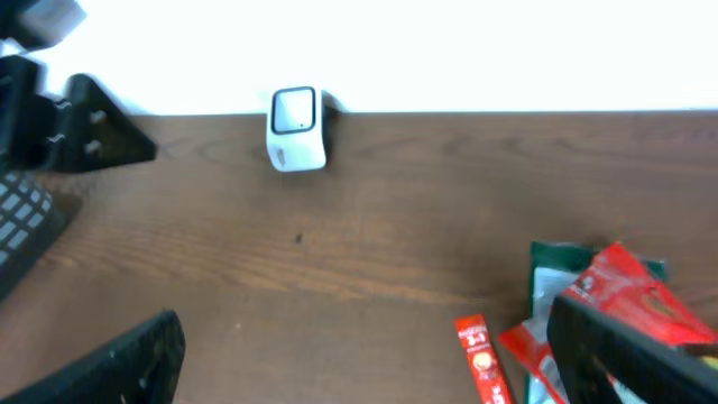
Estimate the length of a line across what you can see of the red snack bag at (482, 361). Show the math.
True size ≈ 3.0 cm
Opposite edges: (470, 366), (497, 356)
Apparent size = √((497 - 470)² + (366 - 356)²) = 29 px
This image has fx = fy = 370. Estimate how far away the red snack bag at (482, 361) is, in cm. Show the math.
Depth = focal length × true size / apparent size = 370 × 3.0 / 29 = 38.3 cm
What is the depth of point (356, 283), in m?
0.462
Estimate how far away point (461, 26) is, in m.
0.515
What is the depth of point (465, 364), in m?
0.386
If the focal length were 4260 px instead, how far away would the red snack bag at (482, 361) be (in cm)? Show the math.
Depth = focal length × true size / apparent size = 4260 × 3.0 / 29 = 440.7 cm
